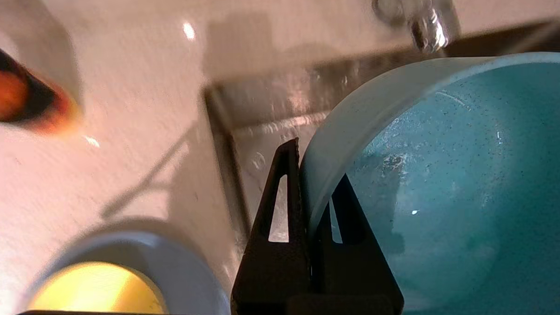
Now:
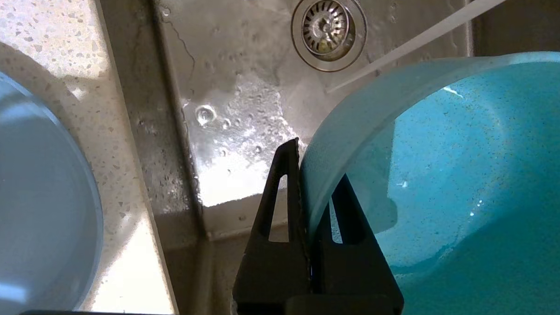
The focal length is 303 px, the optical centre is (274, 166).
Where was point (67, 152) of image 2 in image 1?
[216, 287]
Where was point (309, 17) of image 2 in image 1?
hidden
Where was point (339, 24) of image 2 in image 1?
hidden
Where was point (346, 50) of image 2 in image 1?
hidden
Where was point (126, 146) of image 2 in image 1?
hidden
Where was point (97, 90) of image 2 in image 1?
[230, 246]
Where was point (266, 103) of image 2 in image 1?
hidden
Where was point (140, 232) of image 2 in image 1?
out of view
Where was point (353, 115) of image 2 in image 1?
on the gripper
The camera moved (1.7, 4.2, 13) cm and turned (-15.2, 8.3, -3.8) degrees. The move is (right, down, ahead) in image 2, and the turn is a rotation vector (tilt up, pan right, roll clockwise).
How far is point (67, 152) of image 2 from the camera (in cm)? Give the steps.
Same point in image 1: (216, 287)
Lens distortion: small
Without the rotation = (216, 287) rotated by (15.2, -8.3, 3.8) degrees = (169, 198)
Parallax in x = 169 - 67 = 102 px
Pixels from centre = 169 - 274 = -105 px
Depth = (focal length * move right - pixels from centre * move ahead) / parallax = (303 * 1.7 - (-105) * 13) / 102 = (515.1 - (-1365)) / 102 = 1880.1 / 102 = 18.4 cm
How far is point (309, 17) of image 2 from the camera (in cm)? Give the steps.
Same point in image 1: hidden, so can't triangulate
Depth ~ 43.2 cm
